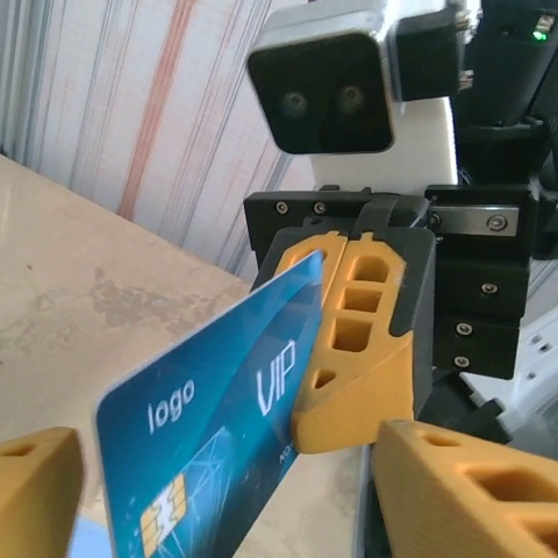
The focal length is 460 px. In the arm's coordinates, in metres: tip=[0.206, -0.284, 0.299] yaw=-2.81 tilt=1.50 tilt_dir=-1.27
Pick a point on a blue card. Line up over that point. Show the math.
Blue card: pixel (202, 453)
Where the gripper would land: (224, 441)
Gap right in the image ≈ -0.006 m
Gap up in the image ≈ -0.008 m
Image right, in the arm's axes = (cos(yaw), sin(yaw)) = (cos(-2.81), sin(-2.81)) = (-0.946, -0.326)
Image up, in the arm's axes = (-sin(yaw), cos(yaw)) = (0.326, -0.946)
Move = gap right × image right + gap up × image up = -0.006 × (-0.946, -0.326) + (-0.008) × (0.326, -0.946) = (0.003, 0.010) m
Goal = tip + move = (0.206, -0.284) + (0.003, 0.010) = (0.209, -0.274) m
Distance to move = √(0.003² + 0.010²) = 0.010 m
Lined up before the move (within 0.02 m)? 0.010 < 0.02, so yes
